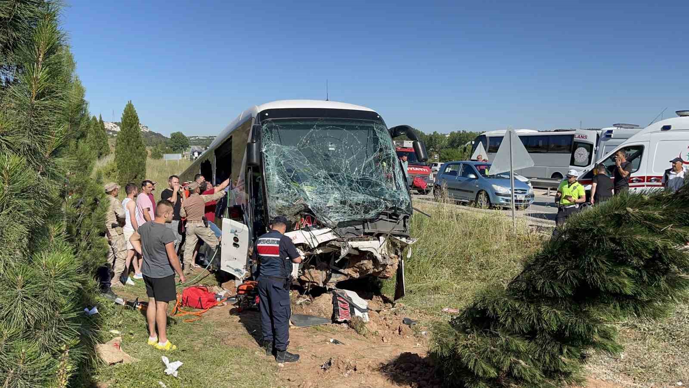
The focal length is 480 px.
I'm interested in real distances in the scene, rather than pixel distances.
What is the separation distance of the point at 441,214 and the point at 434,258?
1.84 m

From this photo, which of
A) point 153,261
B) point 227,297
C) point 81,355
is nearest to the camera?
point 81,355

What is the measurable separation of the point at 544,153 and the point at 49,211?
101ft

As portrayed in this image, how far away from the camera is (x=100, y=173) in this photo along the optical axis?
705cm

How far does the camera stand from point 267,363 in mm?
5184

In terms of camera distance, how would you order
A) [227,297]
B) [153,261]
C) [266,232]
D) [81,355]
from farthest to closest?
[227,297] → [266,232] → [153,261] → [81,355]

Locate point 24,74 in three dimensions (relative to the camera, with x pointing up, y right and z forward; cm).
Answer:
(67, -180, 271)

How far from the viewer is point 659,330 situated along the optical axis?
5.79 metres

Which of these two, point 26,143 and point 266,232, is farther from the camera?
point 266,232

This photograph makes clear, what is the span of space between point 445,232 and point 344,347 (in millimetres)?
4408

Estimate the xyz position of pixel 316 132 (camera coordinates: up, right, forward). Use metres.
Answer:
(0.95, -0.43, 7.41)

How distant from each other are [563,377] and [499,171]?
22.8 ft

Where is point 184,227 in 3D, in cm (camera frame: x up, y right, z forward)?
(-74, -356, 1069)

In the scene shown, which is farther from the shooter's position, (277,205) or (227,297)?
(227,297)

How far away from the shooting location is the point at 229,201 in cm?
917

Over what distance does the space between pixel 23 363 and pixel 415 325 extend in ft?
15.5

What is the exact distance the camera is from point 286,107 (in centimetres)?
755

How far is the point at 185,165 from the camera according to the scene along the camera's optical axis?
36250 millimetres

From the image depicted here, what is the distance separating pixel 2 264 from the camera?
260 cm

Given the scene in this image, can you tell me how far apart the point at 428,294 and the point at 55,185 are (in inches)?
239

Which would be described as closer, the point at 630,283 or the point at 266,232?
the point at 630,283

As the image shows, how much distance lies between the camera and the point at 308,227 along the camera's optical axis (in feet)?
20.9

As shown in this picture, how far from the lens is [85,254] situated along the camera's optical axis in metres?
5.82
